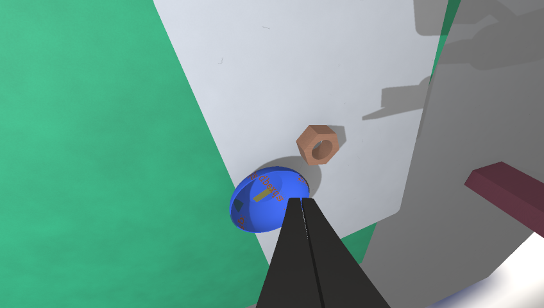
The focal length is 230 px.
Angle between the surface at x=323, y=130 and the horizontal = 89 degrees
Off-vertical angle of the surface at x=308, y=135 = 0 degrees
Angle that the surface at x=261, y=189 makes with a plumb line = 90 degrees
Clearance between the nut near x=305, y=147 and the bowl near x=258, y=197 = 1.3 centimetres
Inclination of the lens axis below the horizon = 51 degrees
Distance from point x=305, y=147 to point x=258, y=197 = 8.8 centimetres
